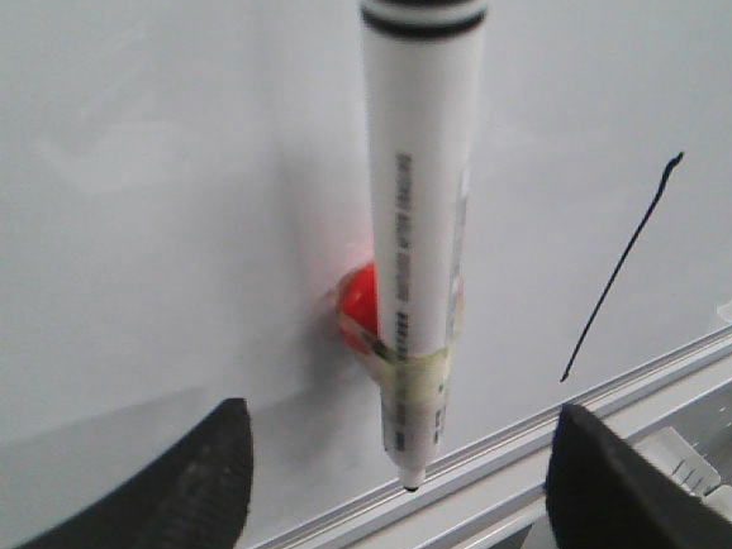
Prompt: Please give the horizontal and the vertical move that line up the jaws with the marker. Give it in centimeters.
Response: Right by 0.2 centimetres, up by 7.1 centimetres.

